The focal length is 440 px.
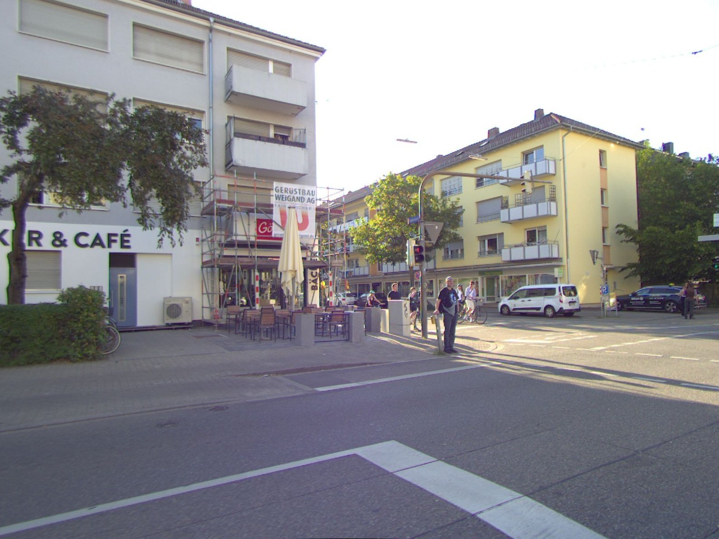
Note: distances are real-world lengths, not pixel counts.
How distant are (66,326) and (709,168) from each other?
3541 cm

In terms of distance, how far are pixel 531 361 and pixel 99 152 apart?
353 inches

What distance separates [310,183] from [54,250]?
10.3 metres

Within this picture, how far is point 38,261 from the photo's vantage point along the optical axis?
14.9 meters

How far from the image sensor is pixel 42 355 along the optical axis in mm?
9098

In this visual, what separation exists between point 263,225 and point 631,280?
3035 cm

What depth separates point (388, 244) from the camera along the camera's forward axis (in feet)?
132

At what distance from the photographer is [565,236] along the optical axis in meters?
30.5

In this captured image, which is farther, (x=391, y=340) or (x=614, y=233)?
(x=614, y=233)

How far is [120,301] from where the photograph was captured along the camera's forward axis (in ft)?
53.2

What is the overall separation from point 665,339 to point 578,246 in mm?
21412

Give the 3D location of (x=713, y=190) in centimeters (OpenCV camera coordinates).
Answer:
(2173, -466, 2766)

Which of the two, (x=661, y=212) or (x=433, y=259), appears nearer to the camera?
(x=661, y=212)

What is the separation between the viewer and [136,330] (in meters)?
15.0

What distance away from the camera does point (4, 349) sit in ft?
28.8

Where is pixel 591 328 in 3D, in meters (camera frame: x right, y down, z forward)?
(7.93, 1.93, 15.29)

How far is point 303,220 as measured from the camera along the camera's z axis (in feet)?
56.8

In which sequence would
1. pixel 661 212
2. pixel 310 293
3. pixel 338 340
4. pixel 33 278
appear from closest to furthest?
pixel 338 340 → pixel 33 278 → pixel 310 293 → pixel 661 212

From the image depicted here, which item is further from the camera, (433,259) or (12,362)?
(433,259)

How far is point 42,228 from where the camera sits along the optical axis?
48.6 ft

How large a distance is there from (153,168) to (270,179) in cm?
743

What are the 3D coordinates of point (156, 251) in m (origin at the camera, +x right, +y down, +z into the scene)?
(-7.85, -0.65, 16.89)

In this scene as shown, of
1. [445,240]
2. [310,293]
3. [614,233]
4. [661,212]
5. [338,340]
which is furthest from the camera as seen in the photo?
[445,240]
